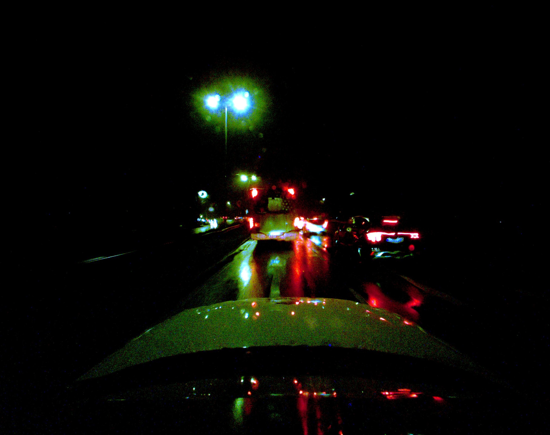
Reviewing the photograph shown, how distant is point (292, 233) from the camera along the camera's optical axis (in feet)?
35.6

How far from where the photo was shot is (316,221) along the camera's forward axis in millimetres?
18068

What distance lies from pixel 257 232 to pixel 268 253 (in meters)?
1.16

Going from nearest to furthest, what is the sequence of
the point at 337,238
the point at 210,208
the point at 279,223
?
the point at 337,238 → the point at 279,223 → the point at 210,208

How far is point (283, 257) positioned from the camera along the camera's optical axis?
10.8 metres

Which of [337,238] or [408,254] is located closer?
[408,254]

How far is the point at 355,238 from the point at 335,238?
8.36 feet

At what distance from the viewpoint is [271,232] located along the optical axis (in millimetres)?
10918

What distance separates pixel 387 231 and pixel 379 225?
25 centimetres

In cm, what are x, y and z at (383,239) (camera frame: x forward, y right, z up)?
(600, 312, -62)

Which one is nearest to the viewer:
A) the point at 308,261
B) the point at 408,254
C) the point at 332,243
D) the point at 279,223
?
the point at 408,254

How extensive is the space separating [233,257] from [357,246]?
4.61 metres

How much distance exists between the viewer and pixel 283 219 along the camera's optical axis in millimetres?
10884

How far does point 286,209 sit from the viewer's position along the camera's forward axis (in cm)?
1087

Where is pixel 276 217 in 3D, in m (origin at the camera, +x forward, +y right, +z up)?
(10.85, 0.10, -0.02)

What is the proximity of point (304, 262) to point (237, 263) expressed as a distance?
7.54 ft

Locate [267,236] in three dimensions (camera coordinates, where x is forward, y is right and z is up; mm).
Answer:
(10903, -402, -938)

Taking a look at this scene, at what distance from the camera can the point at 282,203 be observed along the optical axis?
10850 millimetres

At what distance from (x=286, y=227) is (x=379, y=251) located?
5.46 m

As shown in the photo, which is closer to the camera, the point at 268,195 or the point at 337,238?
the point at 337,238

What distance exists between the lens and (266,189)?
10826mm

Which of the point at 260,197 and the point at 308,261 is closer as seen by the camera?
the point at 308,261

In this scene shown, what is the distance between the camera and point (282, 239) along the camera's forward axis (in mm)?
10863
